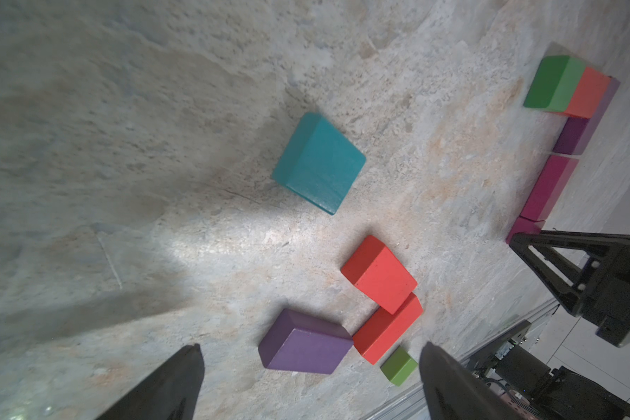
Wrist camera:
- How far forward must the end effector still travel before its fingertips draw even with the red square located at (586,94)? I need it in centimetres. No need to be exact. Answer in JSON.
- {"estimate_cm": 14}
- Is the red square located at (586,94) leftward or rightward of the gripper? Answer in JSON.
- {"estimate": "right"}
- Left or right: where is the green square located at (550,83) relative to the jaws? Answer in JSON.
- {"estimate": "right"}
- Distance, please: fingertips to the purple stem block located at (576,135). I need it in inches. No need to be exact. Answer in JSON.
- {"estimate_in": 12}
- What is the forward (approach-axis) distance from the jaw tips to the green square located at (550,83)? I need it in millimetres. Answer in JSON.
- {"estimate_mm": 119}
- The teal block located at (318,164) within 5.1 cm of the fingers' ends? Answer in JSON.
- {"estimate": false}
